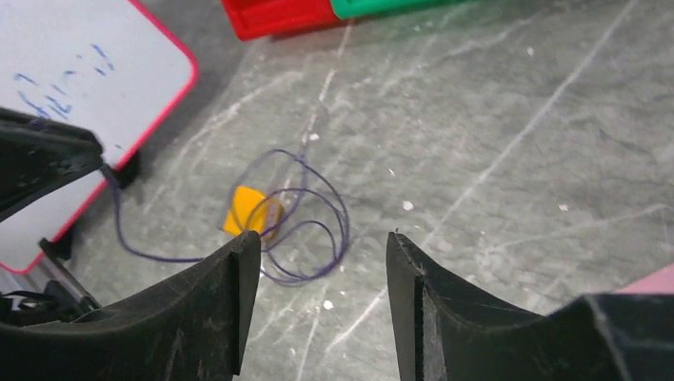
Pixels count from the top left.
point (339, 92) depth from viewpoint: 36 centimeters.
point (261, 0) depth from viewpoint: 42 centimeters.
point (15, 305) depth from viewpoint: 47 centimeters.
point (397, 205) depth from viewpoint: 30 centimeters.
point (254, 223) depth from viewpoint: 34 centimeters.
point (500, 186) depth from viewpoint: 26 centimeters.
